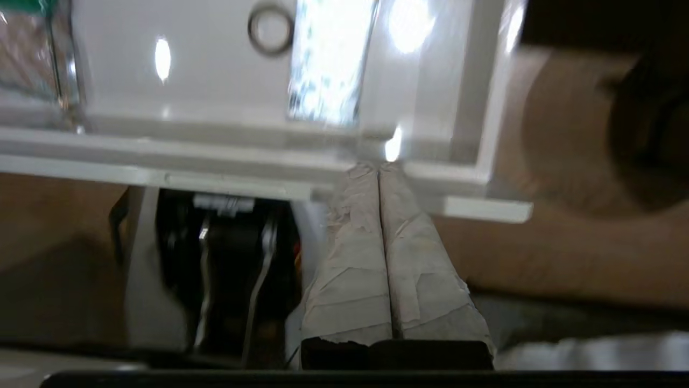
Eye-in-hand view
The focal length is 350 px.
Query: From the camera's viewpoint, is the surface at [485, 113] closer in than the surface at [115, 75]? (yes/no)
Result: yes
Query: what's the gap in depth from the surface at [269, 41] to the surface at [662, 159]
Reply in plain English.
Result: 0.303 m more distance.
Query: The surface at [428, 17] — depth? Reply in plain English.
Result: Close to 0.450 m.
